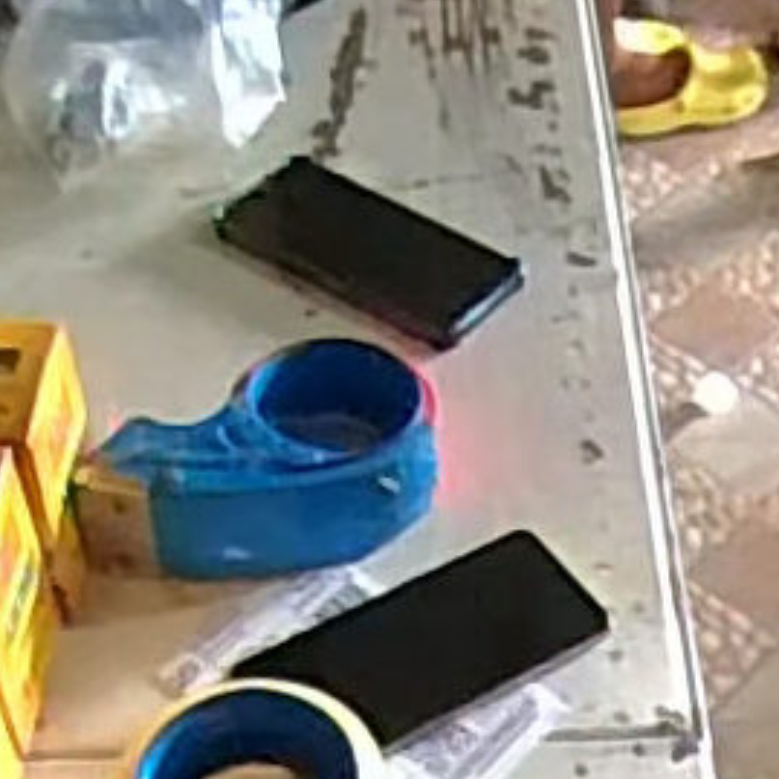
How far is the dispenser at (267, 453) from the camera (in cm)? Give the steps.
Opposite edges: (77, 509), (438, 427)
Physical size parallel to the image plane ≈ 16.9 cm
Size in the image = √((438 - 77)² + (509 - 427)²) = 370 px
Focal length ≈ 1650 px
Distance = focal length × physical size / size in the image = 1650 × 16.9 / 370 = 75.4 cm
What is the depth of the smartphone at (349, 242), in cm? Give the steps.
Opposite edges: (243, 194), (490, 315)
Physical size parallel to the image plane ≈ 15.0 cm
Size in the image = √((490 - 243)² + (315 - 194)²) = 275 px
Distance = focal length × physical size / size in the image = 1650 × 15.0 / 275 = 90.0 cm
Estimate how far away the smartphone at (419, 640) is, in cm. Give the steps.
Opposite edges: (231, 679), (531, 533)
Physical size parallel to the image plane ≈ 14.6 cm
Size in the image = √((531 - 231)² + (679 - 533)²) = 334 px
Distance = focal length × physical size / size in the image = 1650 × 14.6 / 334 = 72.1 cm
